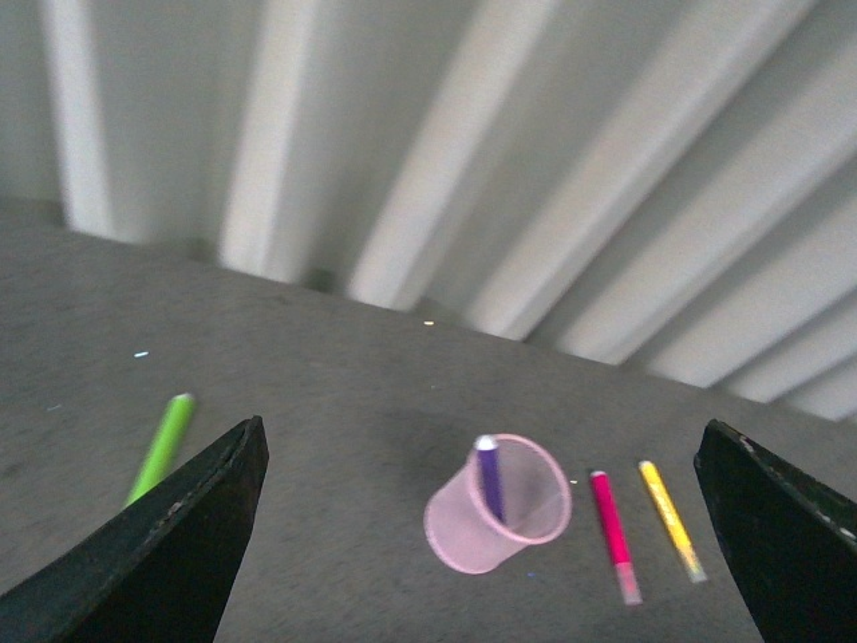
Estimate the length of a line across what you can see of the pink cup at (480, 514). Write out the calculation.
Physical span: about 12.7 cm
Edges: (432, 545), (558, 466)
Span in the image = sqrt((558 - 432)^2 + (545 - 466)^2) = 149 px
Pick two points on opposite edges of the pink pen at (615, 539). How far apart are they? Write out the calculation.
Physical span: about 13.2 cm
Edges: (596, 470), (634, 603)
Span in the image = sqrt((634 - 596)^2 + (603 - 470)^2) = 138 px
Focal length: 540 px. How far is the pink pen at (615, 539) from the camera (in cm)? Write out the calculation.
Depth = focal length * physical span / span in the image = 540 * 13.2 / 138 = 51.7 cm
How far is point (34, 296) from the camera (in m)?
0.459
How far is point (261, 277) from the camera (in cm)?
57.7
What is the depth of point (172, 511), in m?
0.072
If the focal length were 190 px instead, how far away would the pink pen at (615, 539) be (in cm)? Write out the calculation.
Depth = focal length * physical span / span in the image = 190 * 13.2 / 138 = 18.2 cm
